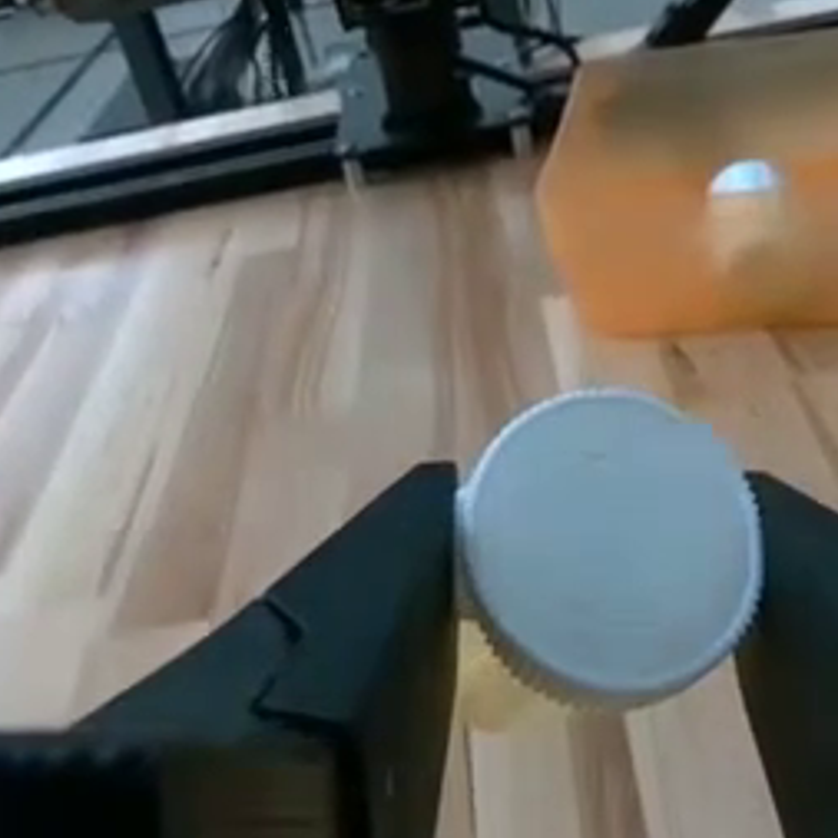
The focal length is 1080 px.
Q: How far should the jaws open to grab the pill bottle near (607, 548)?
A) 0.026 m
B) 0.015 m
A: A
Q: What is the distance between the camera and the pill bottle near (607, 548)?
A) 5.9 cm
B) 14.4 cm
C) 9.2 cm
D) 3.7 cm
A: C
